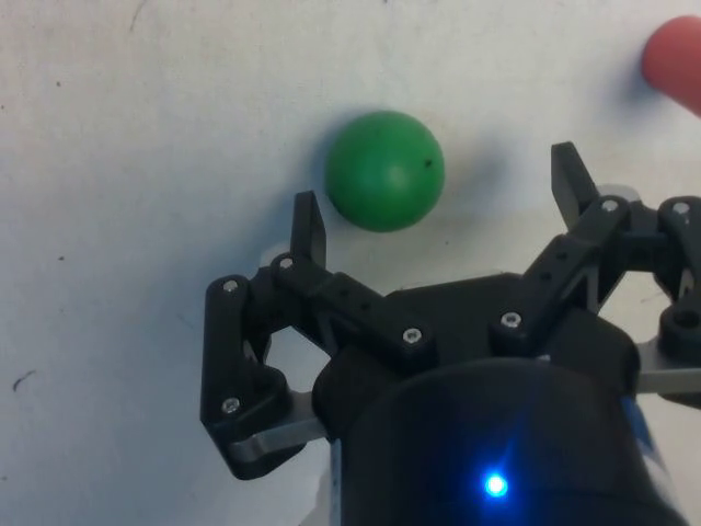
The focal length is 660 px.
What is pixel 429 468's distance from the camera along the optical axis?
10.7 centimetres

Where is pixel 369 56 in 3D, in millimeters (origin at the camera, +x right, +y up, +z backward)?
(6, 78, -238)

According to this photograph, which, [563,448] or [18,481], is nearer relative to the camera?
[563,448]

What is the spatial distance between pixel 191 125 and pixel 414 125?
8.0cm

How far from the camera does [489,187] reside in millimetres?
279

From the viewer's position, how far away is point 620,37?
0.250 meters

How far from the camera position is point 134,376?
0.307 metres

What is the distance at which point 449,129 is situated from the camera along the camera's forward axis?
0.852 feet

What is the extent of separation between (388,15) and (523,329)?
14.2 cm

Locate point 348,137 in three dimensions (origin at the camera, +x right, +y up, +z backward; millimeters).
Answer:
(-1, 48, -232)

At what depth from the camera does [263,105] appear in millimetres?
242

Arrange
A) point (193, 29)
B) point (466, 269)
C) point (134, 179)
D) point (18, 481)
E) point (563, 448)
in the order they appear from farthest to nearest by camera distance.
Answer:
point (18, 481), point (466, 269), point (134, 179), point (193, 29), point (563, 448)

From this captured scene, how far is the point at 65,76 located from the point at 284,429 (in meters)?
0.150

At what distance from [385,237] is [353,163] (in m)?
0.063

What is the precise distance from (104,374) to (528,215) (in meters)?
0.202

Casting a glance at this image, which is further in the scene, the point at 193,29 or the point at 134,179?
the point at 134,179

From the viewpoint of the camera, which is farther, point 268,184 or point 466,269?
point 466,269

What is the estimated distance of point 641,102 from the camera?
10.51 inches

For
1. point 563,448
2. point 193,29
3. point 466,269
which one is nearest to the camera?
point 563,448

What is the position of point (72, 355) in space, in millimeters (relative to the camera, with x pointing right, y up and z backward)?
(-123, -35, -294)

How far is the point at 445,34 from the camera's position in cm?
23.8

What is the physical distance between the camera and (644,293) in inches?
12.99

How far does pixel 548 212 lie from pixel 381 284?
0.079m
